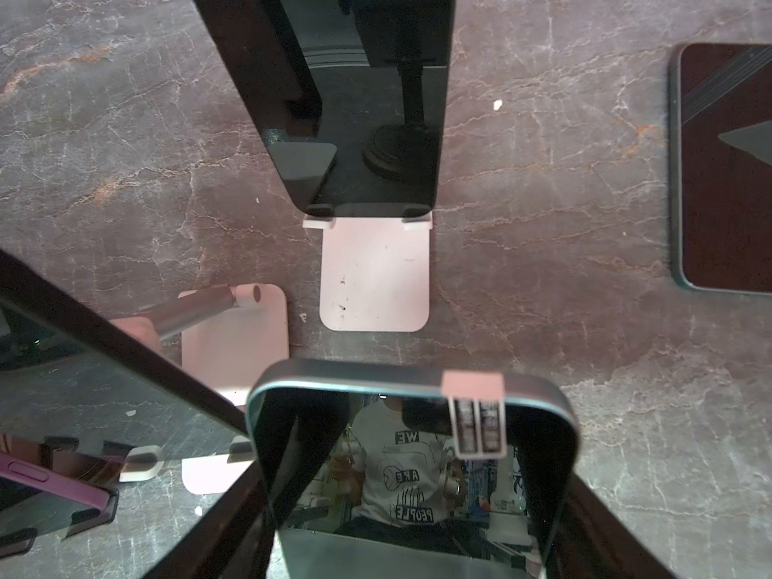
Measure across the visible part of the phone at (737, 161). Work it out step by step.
Physical size: about 14.6 cm
Edges: (736, 44), (740, 291)
Size in pixels = sqrt((740 - 736)^2 + (291 - 44)^2) = 247 px
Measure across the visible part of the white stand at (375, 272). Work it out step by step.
Physical size: about 6.6 cm
Edges: (321, 274), (429, 272)
Size in pixels = sqrt((429 - 321)^2 + (274 - 272)^2) = 108 px
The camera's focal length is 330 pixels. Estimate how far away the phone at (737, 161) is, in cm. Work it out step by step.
Distance from the camera = focal length * physical size / size in pixels = 330 * 14.6 / 247 = 19.5 cm
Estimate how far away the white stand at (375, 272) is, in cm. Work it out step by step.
Distance from the camera = focal length * physical size / size in pixels = 330 * 6.6 / 108 = 20.2 cm
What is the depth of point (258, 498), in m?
0.079
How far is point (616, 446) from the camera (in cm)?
18.6
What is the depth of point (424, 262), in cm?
19.7
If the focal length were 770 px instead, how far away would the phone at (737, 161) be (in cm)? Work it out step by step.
Distance from the camera = focal length * physical size / size in pixels = 770 * 14.6 / 247 = 45.5 cm
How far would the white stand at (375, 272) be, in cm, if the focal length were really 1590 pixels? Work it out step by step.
Distance from the camera = focal length * physical size / size in pixels = 1590 * 6.6 / 108 = 97.2 cm
